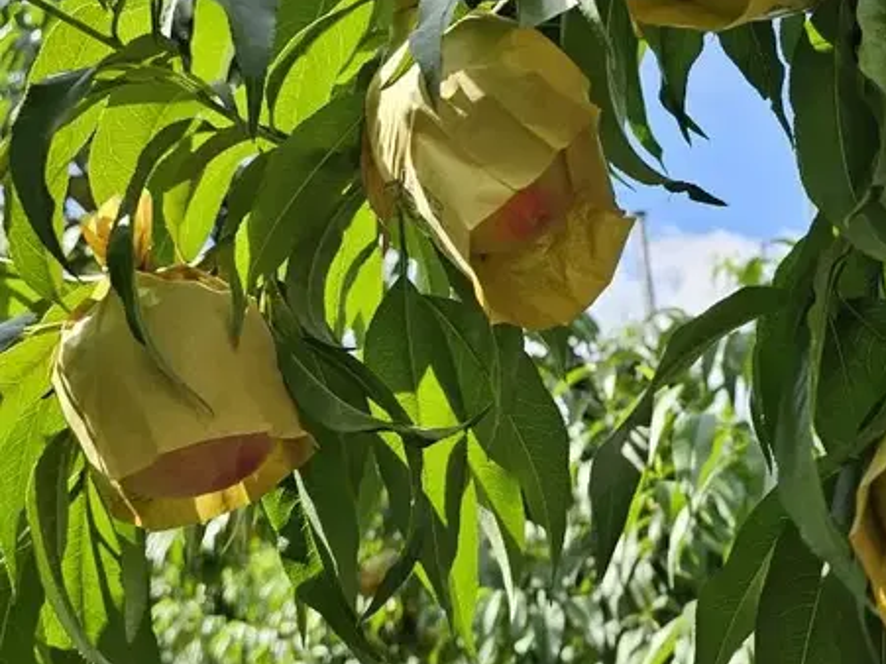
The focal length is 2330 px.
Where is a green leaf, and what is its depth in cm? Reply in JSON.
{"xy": [802, 433], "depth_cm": 70.0}
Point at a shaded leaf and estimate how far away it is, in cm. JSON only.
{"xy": [794, 659], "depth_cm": 82.6}
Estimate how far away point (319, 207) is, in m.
0.826
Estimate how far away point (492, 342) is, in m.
0.875
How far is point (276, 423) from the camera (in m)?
0.816
